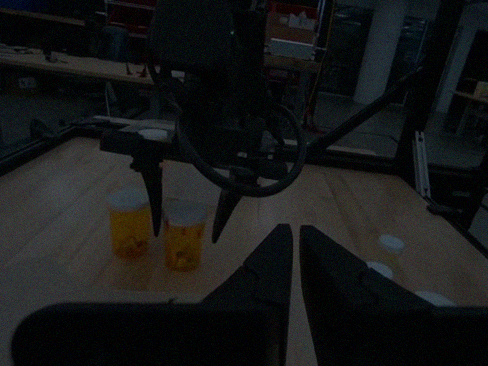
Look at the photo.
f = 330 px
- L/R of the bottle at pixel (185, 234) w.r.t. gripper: Left.
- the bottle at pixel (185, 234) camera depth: 34 centimetres.
